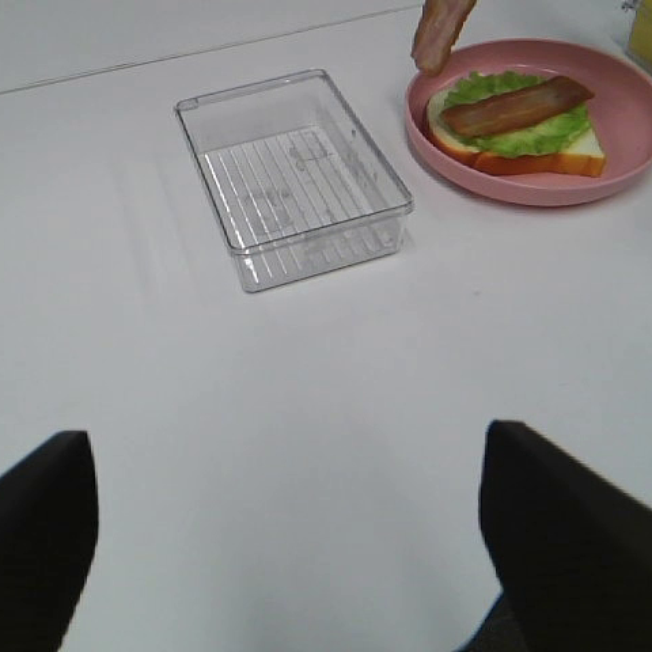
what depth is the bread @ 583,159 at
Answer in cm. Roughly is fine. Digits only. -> 52
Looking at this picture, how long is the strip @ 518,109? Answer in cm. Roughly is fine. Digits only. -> 12
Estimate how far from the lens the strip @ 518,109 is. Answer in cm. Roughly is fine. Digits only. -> 55
